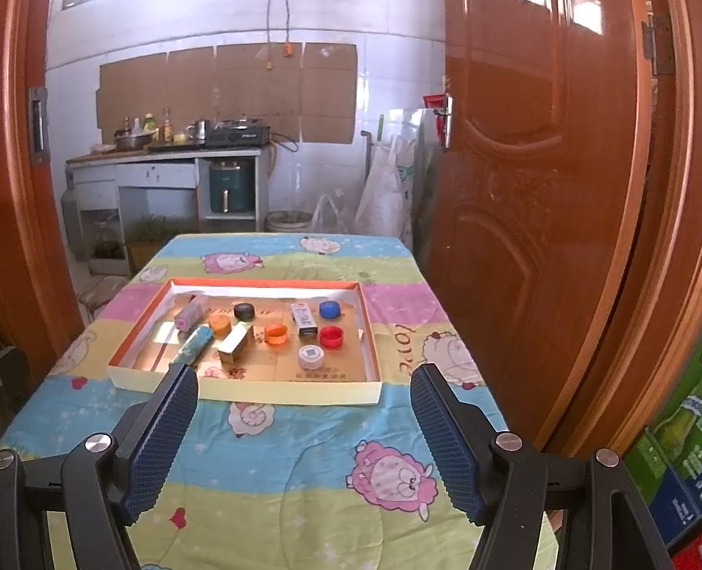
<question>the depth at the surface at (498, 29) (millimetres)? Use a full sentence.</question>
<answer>The surface at (498, 29) appears at a camera distance of 676 millimetres.</answer>
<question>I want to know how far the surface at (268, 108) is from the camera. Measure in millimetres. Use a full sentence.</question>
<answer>The surface at (268, 108) has a depth from the camera of 2033 millimetres.</answer>
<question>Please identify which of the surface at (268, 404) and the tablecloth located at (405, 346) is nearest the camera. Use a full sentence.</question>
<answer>In the depth comparison of the surface at (268, 404) and the tablecloth located at (405, 346), the closer one is the surface at (268, 404).</answer>
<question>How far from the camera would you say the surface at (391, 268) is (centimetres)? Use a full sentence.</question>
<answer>Measured from the camera, the surface at (391, 268) is 69.5 centimetres away.</answer>
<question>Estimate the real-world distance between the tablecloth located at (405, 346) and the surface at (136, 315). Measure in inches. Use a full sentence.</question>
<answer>The Euclidean distance from the tablecloth located at (405, 346) to the surface at (136, 315) measures 15.3 inches.</answer>
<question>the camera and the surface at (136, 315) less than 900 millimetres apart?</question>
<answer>Yes.</answer>
